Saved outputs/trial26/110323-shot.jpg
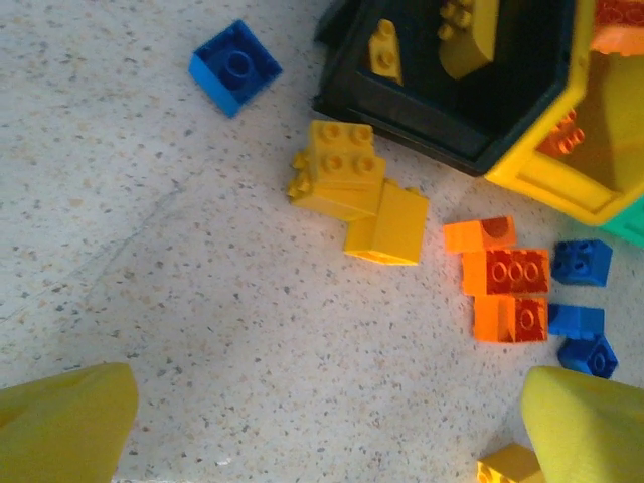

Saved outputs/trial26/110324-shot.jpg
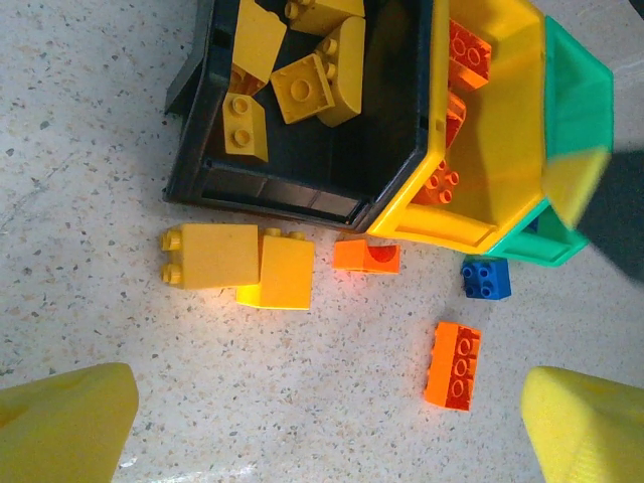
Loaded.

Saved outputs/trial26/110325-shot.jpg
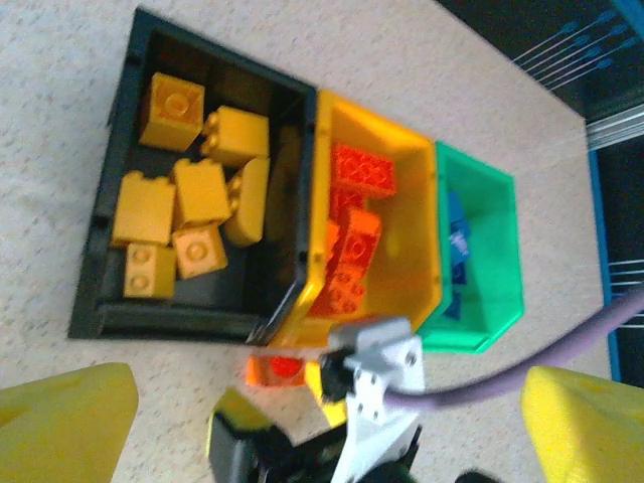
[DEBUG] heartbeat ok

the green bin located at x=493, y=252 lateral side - Right.
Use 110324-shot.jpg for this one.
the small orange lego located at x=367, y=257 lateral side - Right.
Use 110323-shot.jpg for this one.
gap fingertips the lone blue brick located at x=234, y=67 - 16.4 cm.
